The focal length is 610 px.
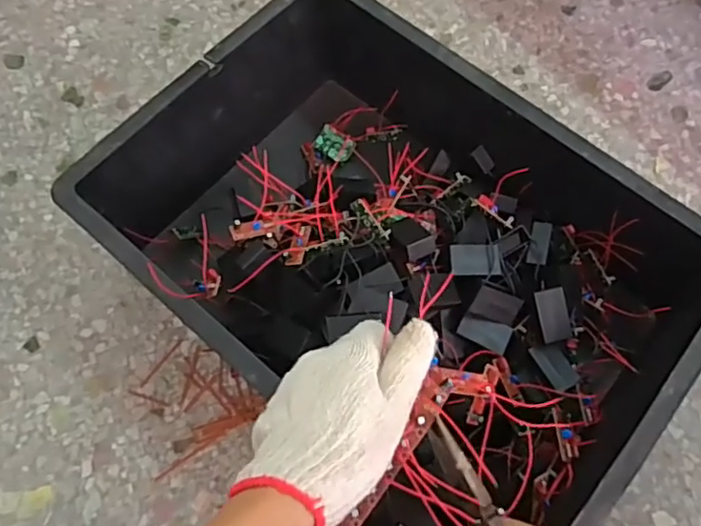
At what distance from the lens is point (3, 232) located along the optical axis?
0.731 meters

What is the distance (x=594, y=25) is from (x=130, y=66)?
25.10 inches

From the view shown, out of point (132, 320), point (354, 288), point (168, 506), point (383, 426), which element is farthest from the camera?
point (132, 320)

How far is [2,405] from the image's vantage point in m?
0.654

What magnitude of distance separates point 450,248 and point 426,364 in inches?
8.11

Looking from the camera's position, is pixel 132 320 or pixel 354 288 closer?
pixel 354 288

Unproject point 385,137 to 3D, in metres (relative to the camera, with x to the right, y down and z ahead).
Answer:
(0.043, -0.153, 0.739)

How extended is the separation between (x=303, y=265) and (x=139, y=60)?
444mm

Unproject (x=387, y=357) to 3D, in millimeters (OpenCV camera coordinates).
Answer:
(23, 57, 375)

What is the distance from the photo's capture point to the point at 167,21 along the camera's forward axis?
0.850 metres

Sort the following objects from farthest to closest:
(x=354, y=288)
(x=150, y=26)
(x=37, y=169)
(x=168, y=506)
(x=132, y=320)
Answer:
(x=150, y=26) > (x=37, y=169) > (x=132, y=320) > (x=168, y=506) > (x=354, y=288)

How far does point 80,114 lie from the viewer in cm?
79.1

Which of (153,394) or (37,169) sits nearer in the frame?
(153,394)

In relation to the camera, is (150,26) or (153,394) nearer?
(153,394)

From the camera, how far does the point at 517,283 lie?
0.570 m

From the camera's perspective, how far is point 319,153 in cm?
72.6

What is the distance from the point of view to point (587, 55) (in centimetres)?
80.6

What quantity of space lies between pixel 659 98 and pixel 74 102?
75.8 centimetres

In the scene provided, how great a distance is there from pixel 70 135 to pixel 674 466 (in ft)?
2.575

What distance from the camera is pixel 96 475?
62.5 centimetres

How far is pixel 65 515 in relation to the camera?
61.2cm

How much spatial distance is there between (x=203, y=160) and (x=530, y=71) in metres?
0.444

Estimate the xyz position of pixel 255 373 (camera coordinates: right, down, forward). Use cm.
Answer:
(-7.3, 8.5, 48.4)
